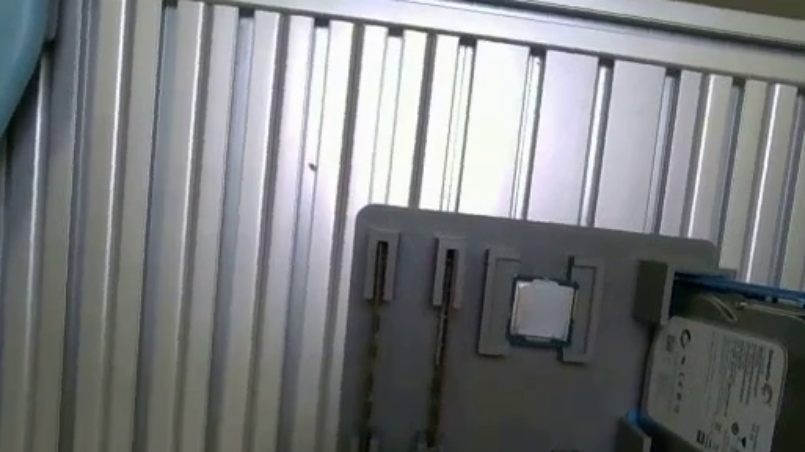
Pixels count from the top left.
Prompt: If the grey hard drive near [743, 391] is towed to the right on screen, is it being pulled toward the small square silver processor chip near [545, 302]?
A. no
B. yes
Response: A

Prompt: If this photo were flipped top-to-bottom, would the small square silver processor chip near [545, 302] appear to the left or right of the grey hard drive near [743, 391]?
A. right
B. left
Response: B

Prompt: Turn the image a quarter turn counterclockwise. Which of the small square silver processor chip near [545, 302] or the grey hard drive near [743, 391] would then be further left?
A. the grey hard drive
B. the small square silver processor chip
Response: B

